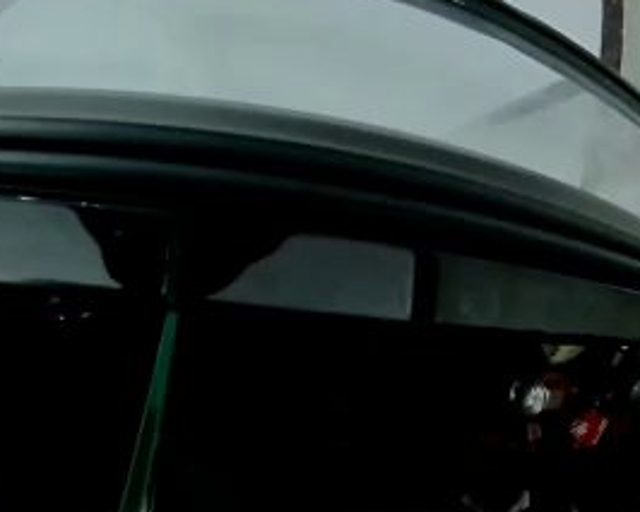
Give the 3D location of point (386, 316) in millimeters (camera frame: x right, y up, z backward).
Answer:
(21, -18, -117)

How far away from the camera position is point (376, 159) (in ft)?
0.264

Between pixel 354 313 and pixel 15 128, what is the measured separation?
3.96 inches

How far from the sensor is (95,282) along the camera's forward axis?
82 millimetres

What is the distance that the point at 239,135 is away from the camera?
0.068 m

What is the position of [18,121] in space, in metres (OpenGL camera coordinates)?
(-0.053, 0.027, -0.049)

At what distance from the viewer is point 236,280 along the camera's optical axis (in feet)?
0.317

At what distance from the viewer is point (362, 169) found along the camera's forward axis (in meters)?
0.079

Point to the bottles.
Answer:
(588, 429)

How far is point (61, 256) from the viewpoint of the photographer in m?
0.075

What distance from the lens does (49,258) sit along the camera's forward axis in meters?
0.074

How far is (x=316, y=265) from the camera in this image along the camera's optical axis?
0.101m

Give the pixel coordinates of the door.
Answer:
(229,51)
